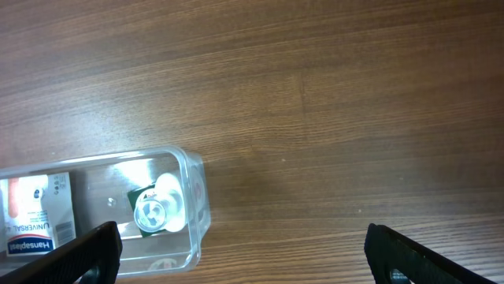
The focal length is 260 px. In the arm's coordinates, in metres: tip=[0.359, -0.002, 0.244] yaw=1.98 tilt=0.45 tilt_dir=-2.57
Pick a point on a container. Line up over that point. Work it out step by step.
Container: at (109, 174)
Spot straight below the gripper: (265, 170)
Error right in the image ~ -0.230 m
Error up in the image ~ -0.010 m
Image right, in the arm's axes = (cos(yaw), sin(yaw)) = (cos(1.98), sin(1.98)) = (-0.398, 0.917)
Image up, in the arm's axes = (-sin(yaw), cos(yaw)) = (-0.917, -0.398)
Move = error right * image right + error up * image up = -0.230 * (-0.398, 0.917) + (-0.010) * (-0.917, -0.398) = (0.101, -0.207) m
Target = tip + move = (0.359, -0.002) + (0.101, -0.207) = (0.460, -0.209) m
Length of the move = sqrt(0.101**2 + (-0.207)**2) = 0.230 m
Lined up already (within 0.02 m)? 0.230 >= 0.02, so no
